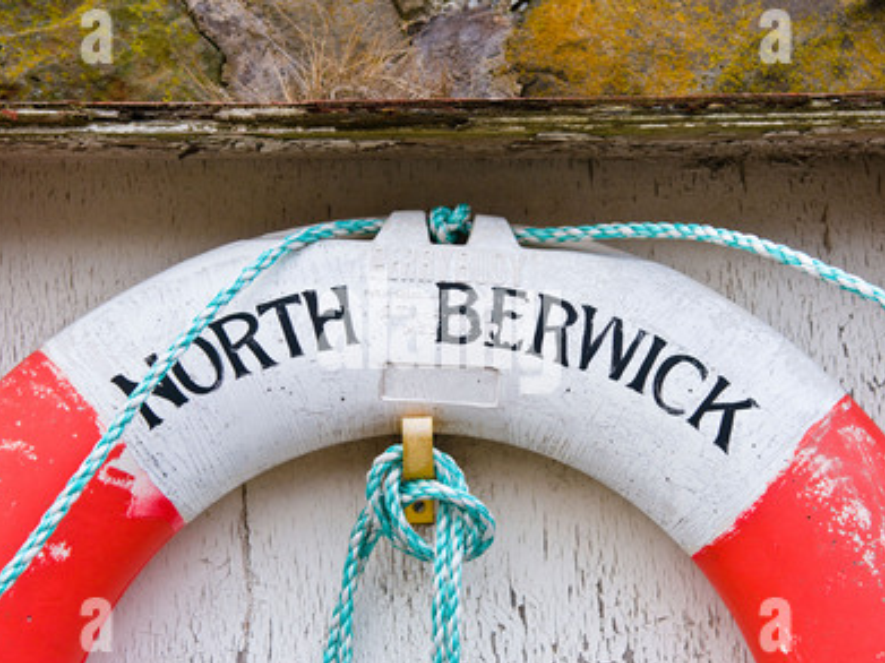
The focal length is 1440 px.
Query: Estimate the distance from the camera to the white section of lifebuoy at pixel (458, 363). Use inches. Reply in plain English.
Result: Along the camera's viewing axis, the white section of lifebuoy at pixel (458, 363) is 35 inches out.
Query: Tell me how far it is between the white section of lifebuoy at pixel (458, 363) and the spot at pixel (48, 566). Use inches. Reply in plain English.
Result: The straight-line distance between the white section of lifebuoy at pixel (458, 363) and the spot at pixel (48, 566) is 11 inches.
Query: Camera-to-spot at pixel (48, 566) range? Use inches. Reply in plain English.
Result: Along the camera's viewing axis, the spot at pixel (48, 566) is 35 inches out.
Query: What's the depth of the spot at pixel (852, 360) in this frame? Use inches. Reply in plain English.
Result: The spot at pixel (852, 360) lies at roughly 39 inches from the camera.
